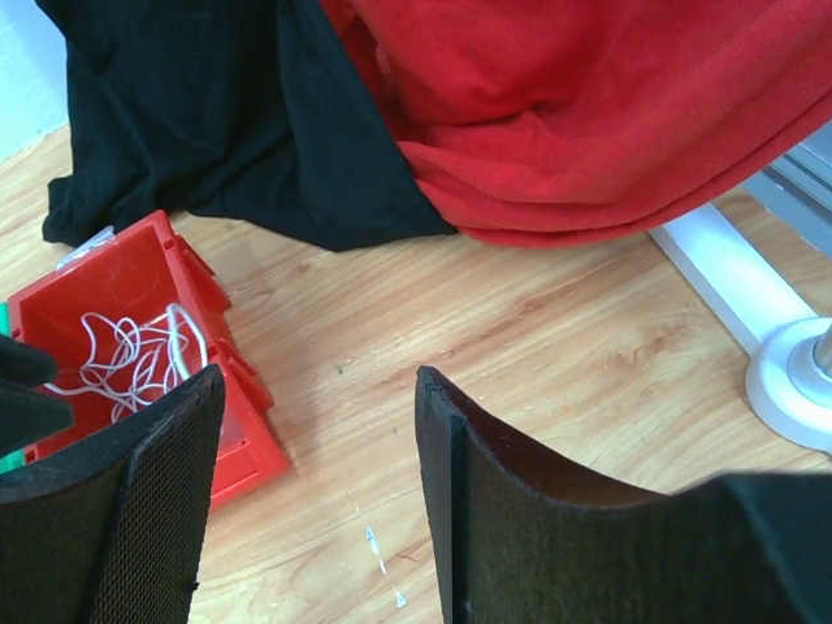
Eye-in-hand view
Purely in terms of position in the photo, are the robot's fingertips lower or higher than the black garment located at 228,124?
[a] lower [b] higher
a
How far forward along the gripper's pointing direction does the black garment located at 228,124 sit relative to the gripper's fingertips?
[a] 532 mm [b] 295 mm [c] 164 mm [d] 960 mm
b
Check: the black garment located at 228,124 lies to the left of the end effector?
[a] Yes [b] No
a
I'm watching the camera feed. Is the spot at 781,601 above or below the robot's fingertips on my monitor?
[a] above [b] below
b
